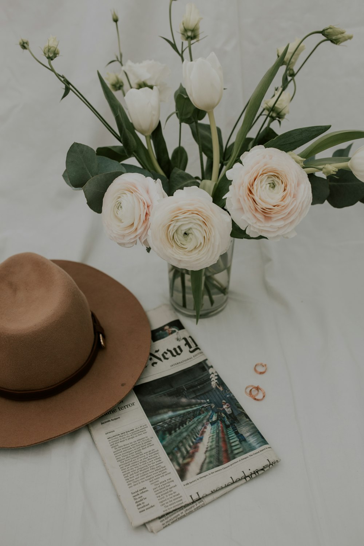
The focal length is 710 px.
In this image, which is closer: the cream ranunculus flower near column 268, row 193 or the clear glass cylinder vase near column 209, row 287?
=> cream ranunculus flower
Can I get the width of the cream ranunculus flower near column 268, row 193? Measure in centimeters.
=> 11
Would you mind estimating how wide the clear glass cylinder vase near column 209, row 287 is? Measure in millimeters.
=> 107
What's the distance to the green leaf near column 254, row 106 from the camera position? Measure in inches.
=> 34
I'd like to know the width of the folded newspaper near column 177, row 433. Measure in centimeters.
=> 23
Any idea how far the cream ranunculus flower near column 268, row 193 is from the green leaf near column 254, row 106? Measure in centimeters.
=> 13
